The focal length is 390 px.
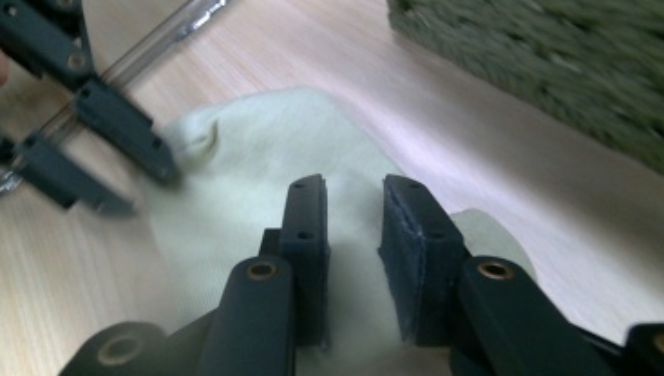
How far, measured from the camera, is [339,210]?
0.334 feet

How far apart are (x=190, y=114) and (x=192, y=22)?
7.2cm

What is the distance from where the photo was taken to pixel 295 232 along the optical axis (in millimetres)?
75

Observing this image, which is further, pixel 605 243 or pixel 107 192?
pixel 107 192

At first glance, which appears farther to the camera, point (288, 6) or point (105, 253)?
point (288, 6)

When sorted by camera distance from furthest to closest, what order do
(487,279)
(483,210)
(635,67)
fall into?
(483,210) → (635,67) → (487,279)

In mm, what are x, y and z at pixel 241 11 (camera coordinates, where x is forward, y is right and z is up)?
(184, -43, 84)

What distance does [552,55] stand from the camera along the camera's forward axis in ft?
0.330

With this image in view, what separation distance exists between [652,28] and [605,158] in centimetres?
3.9

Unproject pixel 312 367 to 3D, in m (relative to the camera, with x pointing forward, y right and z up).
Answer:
(0.085, -0.004, -0.039)

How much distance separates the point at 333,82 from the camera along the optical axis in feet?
0.486

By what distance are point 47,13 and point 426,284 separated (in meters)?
0.144

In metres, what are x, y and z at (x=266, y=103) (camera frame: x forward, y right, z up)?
(0.133, -0.022, 0.029)

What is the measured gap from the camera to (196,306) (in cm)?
10.4

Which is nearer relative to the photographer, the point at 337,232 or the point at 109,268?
the point at 337,232

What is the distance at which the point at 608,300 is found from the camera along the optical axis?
0.308 ft

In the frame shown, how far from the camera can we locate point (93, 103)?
124 mm

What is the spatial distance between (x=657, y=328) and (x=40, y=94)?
25.8 centimetres

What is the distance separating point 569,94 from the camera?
10.6 cm

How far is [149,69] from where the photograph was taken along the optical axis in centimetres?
18.5

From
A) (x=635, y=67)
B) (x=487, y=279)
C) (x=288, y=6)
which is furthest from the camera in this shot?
(x=288, y=6)

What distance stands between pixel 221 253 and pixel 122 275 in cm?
5.2

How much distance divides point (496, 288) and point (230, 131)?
0.097 metres
